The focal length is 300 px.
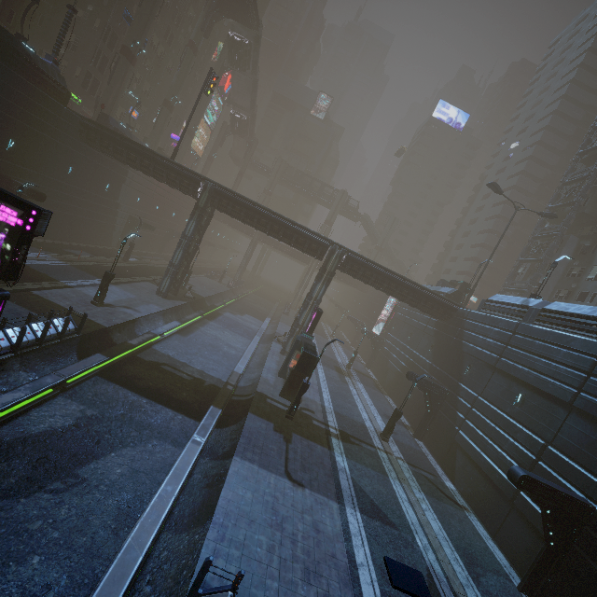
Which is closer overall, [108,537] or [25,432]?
[108,537]

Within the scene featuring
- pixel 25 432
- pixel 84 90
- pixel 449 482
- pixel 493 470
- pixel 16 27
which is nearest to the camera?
pixel 25 432

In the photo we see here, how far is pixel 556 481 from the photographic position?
14352mm

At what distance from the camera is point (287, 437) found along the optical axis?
16.2 meters

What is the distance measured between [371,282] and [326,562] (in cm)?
2241

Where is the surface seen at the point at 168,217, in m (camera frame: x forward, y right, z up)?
(51.31, -22.37, 13.87)

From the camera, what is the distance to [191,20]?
5112 cm

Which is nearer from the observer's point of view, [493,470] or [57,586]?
[57,586]

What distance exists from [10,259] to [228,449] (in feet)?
38.8

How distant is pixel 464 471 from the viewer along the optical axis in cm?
1988

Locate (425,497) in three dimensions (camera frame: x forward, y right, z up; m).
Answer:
(16.91, 7.21, -11.28)

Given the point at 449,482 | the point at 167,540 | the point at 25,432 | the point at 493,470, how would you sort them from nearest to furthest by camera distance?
the point at 167,540
the point at 25,432
the point at 493,470
the point at 449,482

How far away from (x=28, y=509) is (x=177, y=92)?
53.2 meters

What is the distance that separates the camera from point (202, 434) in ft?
45.2

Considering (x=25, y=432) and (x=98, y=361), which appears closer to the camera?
(x=25, y=432)

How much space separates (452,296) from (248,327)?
24.3 metres

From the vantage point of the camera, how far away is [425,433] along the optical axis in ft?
81.6

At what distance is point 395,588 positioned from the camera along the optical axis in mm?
3385

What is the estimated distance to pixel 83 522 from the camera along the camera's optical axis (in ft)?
28.9

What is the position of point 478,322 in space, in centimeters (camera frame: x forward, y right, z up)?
(2547, 1532, -203)

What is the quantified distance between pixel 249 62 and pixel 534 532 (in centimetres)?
6566

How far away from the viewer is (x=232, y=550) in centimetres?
891

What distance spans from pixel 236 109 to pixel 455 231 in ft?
183
